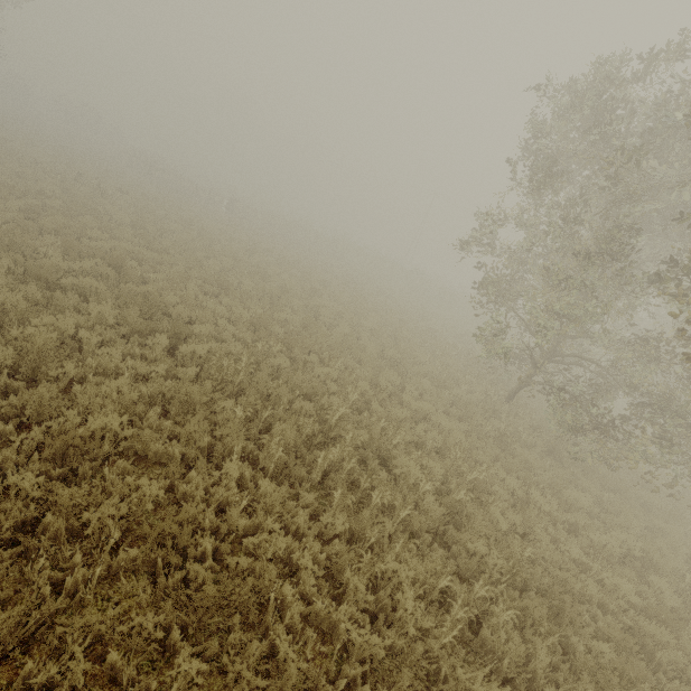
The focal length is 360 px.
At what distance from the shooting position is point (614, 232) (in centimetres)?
816

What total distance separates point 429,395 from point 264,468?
24.0 ft

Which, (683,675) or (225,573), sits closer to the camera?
(225,573)

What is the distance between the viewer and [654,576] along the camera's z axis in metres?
7.99

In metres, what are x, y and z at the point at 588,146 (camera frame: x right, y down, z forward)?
(6.78, -5.55, 10.10)

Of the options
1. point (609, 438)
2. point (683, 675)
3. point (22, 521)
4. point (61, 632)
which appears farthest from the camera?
point (609, 438)

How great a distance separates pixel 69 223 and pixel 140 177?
2217cm

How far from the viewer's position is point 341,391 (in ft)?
32.7

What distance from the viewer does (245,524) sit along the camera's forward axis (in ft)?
16.8

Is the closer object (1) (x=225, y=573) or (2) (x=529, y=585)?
(1) (x=225, y=573)

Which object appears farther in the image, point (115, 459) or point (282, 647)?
point (115, 459)

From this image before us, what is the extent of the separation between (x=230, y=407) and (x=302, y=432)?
60.7 inches

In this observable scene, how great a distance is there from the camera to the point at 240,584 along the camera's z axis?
14.1 ft

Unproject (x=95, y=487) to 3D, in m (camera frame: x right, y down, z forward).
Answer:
(-3.11, 1.77, 4.42)

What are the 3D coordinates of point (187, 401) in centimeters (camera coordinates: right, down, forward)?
(-294, 104, 662)

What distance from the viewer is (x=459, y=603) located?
193 inches

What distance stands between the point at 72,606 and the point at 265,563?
2.06 meters

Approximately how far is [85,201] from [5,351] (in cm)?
1362

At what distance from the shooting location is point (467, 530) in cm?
680

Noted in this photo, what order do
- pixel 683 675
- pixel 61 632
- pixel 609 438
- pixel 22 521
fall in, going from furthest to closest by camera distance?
pixel 609 438
pixel 683 675
pixel 22 521
pixel 61 632

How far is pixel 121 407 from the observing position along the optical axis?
608 cm
